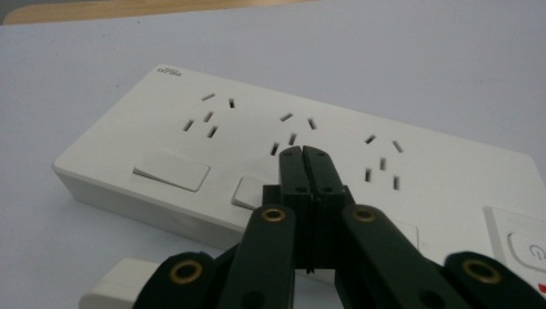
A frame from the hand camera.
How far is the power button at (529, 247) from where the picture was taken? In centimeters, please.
About 10.9 centimeters.

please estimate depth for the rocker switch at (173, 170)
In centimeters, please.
About 11.7 centimeters.

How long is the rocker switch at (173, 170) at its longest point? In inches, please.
About 1.2 inches.

